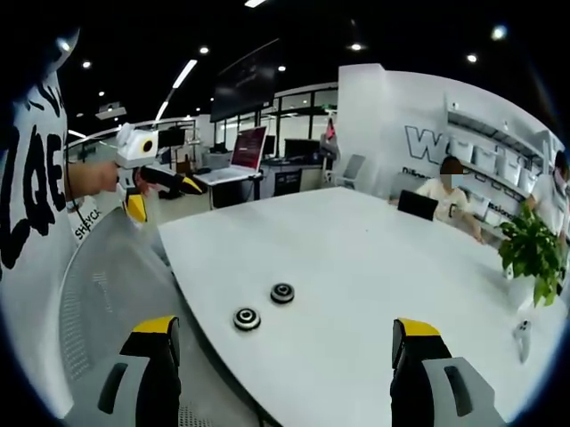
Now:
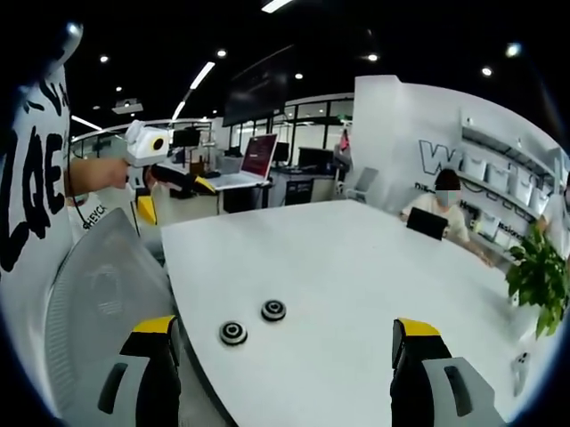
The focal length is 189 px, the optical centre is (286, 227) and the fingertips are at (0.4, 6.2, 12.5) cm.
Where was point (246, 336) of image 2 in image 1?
[260, 321]
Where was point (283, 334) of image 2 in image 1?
[294, 316]
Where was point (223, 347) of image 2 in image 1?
[238, 332]
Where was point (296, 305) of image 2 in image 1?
[302, 287]
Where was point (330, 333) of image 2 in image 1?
[338, 311]
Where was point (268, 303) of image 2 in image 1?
[277, 287]
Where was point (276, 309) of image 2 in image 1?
[285, 291]
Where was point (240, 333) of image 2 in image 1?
[254, 318]
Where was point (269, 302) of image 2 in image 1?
[277, 286]
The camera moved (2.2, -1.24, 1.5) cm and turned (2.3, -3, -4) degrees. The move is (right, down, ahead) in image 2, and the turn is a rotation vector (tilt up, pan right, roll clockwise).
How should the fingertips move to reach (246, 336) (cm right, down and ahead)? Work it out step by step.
In image 1: (260, 321)
Lens distortion: too large to triangulate
Depth: about 25.0 cm
Right of the camera: about -6.0 cm
Down from the camera: about 16.7 cm
From the fingertips = (right, down, depth) - fingertips = (-6.0, 16.7, 25.0) - (0.4, 6.2, 12.5) = (-6.4, 10.5, 12.5) cm
Between the fingers? no
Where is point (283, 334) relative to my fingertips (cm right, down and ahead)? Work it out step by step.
In image 1: (294, 316)
Lens distortion: significant, but it mostly cancels in the depth
With the camera's turn undone = (294, 316) rotated by (-2.3, 3, 4) degrees = (298, 326)
Shift in x = 298 - 283 = 15 px
Pixels from centre = 298 - 286 = 12 px
Depth = (focal length * move right - pixels from centre * move ahead) / shift = (189 * 2.2 - 12 * 1.5) / 15 = (415.8 - 18) / 15 = 397.8 / 15 = 26.5 cm
Right of the camera: about -0.4 cm
Down from the camera: about 16.9 cm
From the fingertips = (right, down, depth) - fingertips = (-0.4, 16.9, 26.5) - (0.4, 6.2, 12.5) = (-0.8, 10.7, 14.0) cm
Between the fingers? no
